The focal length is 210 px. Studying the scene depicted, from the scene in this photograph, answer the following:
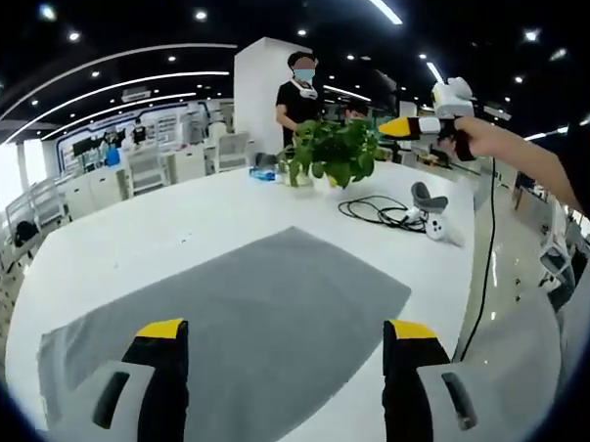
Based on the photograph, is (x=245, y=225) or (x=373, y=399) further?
(x=245, y=225)

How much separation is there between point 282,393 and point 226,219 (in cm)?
48.9

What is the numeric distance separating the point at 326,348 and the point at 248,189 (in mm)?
700

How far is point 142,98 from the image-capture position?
4114mm

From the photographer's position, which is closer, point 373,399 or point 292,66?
point 373,399

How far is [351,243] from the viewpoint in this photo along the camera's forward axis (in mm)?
484

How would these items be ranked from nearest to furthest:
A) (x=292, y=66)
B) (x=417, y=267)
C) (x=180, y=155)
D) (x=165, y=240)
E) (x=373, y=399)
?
(x=373, y=399) → (x=417, y=267) → (x=165, y=240) → (x=292, y=66) → (x=180, y=155)

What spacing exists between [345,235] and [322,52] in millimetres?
4529

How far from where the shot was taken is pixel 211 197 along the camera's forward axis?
0.75 meters

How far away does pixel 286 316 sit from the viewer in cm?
29.4

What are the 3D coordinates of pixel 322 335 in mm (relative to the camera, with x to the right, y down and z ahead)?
(39, 164, 263)

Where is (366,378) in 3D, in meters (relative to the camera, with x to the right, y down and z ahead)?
(0.092, 0.201, 0.196)

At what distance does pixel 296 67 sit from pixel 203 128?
7.679 ft

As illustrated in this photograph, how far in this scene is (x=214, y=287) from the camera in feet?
1.11

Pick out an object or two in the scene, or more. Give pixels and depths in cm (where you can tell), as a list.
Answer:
- white table [164,221]: 56.3 cm
- potted green plant [331,153]: 65.3 cm
- grey towel [252,304]: 31.3 cm
- coiled black cable [380,211]

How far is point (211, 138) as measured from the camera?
291.6cm

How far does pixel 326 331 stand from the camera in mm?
269

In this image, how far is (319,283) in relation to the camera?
36.6 centimetres
